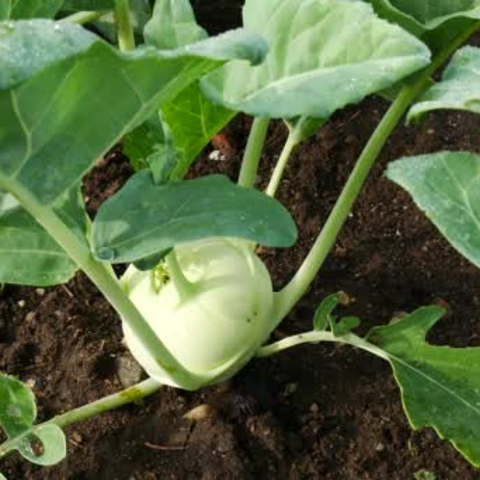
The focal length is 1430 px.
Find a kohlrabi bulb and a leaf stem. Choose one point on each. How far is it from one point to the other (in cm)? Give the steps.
Kohlrabi bulb: pixel (204, 308), depth ≈ 66.6 cm
Leaf stem: pixel (361, 176), depth ≈ 67.8 cm
Gap in the image plane ≈ 9.6 cm
Depth gap = 67.8 - 66.6 = 1.2 cm
Distance = sqrt(gap in the image plane^2 + depth gap^2) = sqrt(9.6^2 + 1.2^2) = 9.7 cm
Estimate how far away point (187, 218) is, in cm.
56.9
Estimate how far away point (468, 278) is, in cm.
77.8
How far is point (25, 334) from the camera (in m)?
0.749
